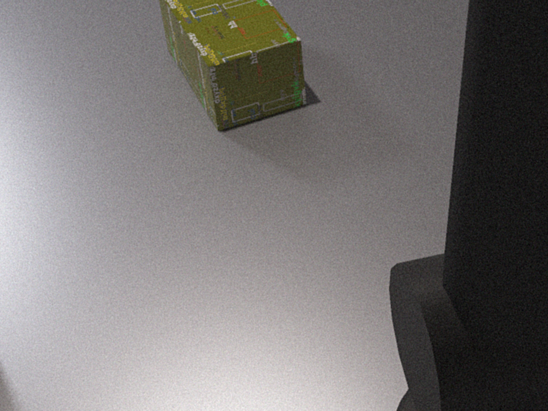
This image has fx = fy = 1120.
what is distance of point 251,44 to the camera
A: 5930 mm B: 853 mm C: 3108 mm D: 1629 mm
B: 853 mm
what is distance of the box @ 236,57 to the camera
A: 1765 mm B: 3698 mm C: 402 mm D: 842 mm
D: 842 mm
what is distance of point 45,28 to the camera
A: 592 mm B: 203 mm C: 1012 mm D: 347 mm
C: 1012 mm
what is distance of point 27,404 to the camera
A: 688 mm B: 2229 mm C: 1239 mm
A: 688 mm
